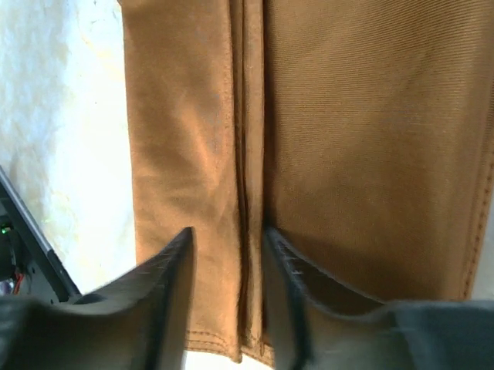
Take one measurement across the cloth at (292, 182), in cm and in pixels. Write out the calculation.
Physical size ≈ 15.6 cm
Edge pixels: (133, 182), (493, 182)
Apparent size = 493 - 133 = 360 px
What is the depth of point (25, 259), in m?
0.324
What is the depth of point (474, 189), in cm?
10.0
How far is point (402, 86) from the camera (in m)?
0.106
